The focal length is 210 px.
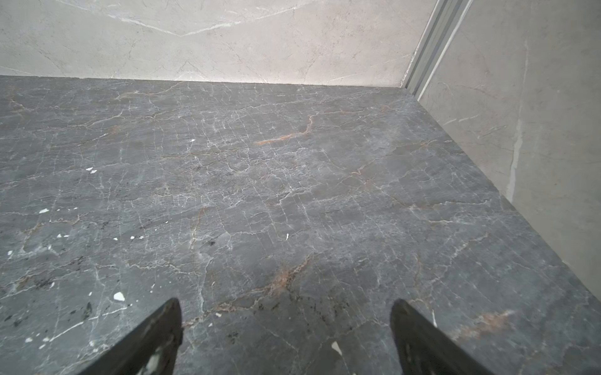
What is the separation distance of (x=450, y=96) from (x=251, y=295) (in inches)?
16.98

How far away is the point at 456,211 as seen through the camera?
228 millimetres

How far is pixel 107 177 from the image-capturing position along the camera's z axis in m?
0.23

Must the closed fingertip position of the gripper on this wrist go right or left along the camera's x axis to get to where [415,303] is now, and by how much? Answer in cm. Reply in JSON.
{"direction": "right", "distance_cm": 10.3}

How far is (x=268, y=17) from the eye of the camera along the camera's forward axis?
346mm

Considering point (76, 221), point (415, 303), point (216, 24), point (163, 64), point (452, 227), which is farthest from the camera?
point (163, 64)

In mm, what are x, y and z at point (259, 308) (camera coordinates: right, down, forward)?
(-20, 84, 158)

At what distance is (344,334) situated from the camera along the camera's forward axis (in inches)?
5.91

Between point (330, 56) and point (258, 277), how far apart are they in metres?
0.38

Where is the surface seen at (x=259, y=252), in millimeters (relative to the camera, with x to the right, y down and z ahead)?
(-24, 53, 185)

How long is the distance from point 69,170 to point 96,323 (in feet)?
0.56

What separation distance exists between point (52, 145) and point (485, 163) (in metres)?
0.58

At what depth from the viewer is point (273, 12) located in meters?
0.34

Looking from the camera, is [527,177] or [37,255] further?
[527,177]

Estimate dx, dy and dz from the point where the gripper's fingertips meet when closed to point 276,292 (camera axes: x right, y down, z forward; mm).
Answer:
(-7, 27, 71)

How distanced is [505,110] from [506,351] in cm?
29.2

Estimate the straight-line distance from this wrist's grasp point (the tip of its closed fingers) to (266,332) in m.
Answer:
0.07

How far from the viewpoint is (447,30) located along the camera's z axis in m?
0.35

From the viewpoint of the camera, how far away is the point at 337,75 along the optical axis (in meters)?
0.41

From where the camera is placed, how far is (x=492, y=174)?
0.31 meters

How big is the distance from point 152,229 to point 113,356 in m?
0.15

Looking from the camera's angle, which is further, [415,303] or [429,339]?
[415,303]

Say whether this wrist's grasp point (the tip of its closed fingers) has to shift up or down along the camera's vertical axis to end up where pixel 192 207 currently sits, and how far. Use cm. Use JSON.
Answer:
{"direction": "up", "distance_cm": 3.3}

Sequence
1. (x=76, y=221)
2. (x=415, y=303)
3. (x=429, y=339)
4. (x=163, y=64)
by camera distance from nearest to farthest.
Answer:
(x=429, y=339)
(x=415, y=303)
(x=76, y=221)
(x=163, y=64)

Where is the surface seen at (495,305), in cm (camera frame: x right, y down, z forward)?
(16.9, 8.9, 17.0)

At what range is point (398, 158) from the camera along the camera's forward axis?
0.28 m

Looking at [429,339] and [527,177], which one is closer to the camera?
[429,339]
